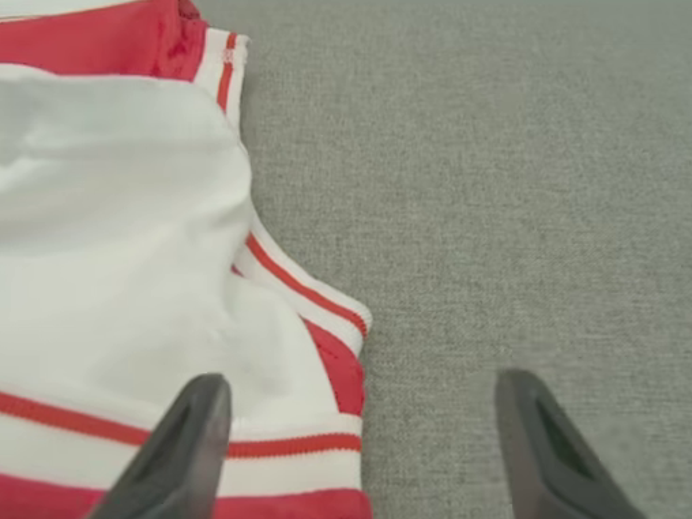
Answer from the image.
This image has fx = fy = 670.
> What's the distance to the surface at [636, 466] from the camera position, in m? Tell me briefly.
In this image, the depth of the surface at [636, 466] is roughly 0.147 metres.
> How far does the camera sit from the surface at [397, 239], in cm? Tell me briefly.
Relative to the camera, the surface at [397, 239] sits at a depth of 19.4 centimetres.
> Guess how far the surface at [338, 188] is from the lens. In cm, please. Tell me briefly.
From where the picture was taken, the surface at [338, 188] is about 20.9 centimetres away.
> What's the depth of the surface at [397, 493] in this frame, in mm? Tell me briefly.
The distance from the camera to the surface at [397, 493] is 138 millimetres.
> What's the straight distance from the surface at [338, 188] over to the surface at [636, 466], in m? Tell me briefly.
The surface at [636, 466] lies at a distance from the surface at [338, 188] of about 0.114 metres.
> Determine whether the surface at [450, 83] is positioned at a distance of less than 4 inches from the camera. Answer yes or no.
No
